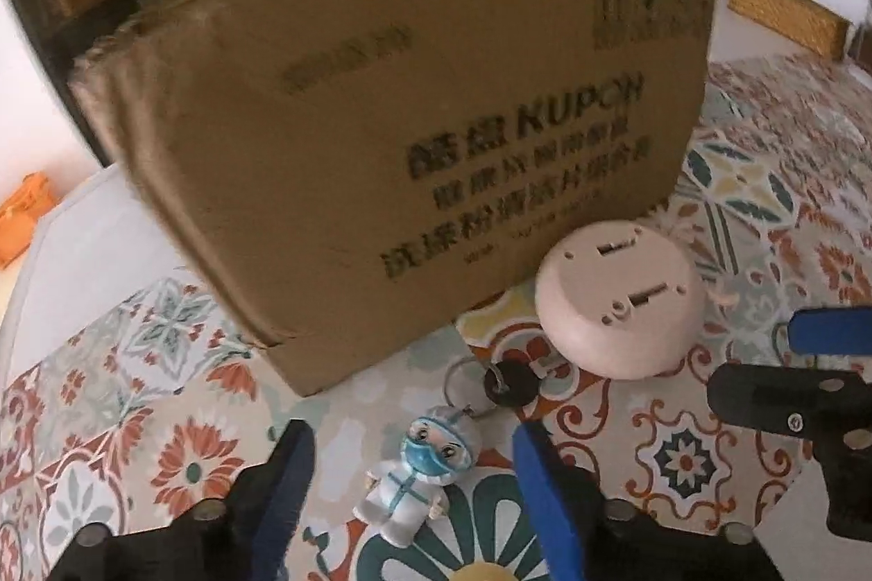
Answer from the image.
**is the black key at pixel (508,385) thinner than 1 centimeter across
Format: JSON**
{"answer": false}

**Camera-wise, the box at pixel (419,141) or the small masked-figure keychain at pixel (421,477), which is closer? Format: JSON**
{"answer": "box"}

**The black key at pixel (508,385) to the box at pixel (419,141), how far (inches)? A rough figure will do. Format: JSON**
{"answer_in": 4}

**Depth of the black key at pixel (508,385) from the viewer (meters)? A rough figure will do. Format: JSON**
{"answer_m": 0.16}

